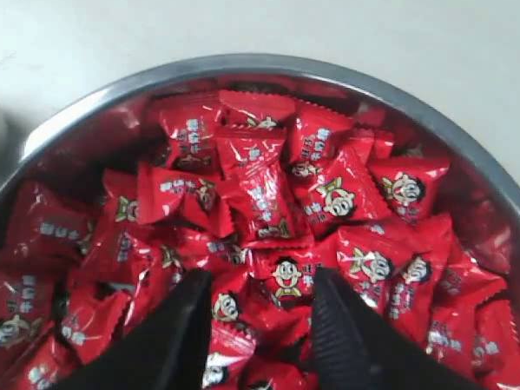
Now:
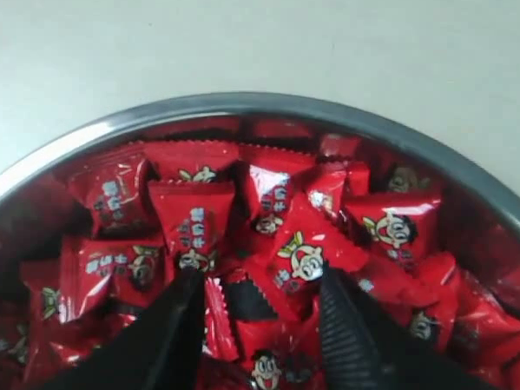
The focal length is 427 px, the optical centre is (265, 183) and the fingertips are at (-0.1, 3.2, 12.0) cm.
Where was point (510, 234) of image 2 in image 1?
[498, 206]
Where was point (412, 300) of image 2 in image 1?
[413, 247]
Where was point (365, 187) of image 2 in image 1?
[387, 152]
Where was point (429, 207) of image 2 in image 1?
[438, 174]
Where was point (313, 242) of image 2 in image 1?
[349, 188]
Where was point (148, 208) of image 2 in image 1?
[215, 146]
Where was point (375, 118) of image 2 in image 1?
[404, 95]
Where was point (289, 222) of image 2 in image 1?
[333, 168]
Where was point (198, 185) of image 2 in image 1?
[257, 131]
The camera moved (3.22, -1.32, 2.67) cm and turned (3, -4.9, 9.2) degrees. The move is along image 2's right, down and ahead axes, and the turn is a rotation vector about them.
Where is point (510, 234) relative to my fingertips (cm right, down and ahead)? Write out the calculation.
In image 1: (498, 206)
Lens distortion: small
With the camera's turn undone = (498, 206) rotated by (-3, 4.9, -9.2) degrees = (551, 187)
Parallax in y = 187 - 234 = -47 px
Pixels from centre = 187 - 183 = 4 px
Depth = (focal length × move down - pixels from centre × move ahead) / parallax = (427 × (-1.32) - 4 × 2.67) / (-47) = (-563.64 - 10.68) / (-47) = -574.32 / (-47) = 12.2 cm
Right of the camera = (x - centre x) × depth / focal length = (510 - 265) × 12.2 / 427 = 7.0 cm
Down from the camera = (y - centre y) × depth / focal length = (234 - 183) × 12.2 / 427 = 1.5 cm
From the fingertips = (right, down, depth) - fingertips = (7.0, 1.5, 12.2) - (-0.1, 3.2, 12.0) = (7.1, -1.7, 0.2) cm
Would closing now pinch that exact spot? no
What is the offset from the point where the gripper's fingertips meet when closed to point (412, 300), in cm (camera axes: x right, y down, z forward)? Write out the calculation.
In image 1: (413, 247)
Lens distortion: small
With the camera's turn undone = (413, 247) rotated by (-3, 4.9, -9.2) degrees = (467, 244)
Parallax in y = 244 - 300 = -56 px
Pixels from centre = 244 - 183 = 61 px
Depth = (focal length × move down - pixels from centre × move ahead) / parallax = (427 × (-1.32) - 61 × 2.67) / (-56) = (-563.64 - 162.87) / (-56) = -726.51 / (-56) = 13.0 cm
Right of the camera = (x - centre x) × depth / focal length = (412 - 265) × 13.0 / 427 = 4.5 cm
Down from the camera = (y - centre y) × depth / focal length = (300 - 183) × 13.0 / 427 = 3.6 cm
From the fingertips = (right, down, depth) - fingertips = (4.5, 3.6, 13.0) - (-0.1, 3.2, 12.0) = (4.6, 0.4, 1.0) cm
Would closing now pinch that exact spot? maybe
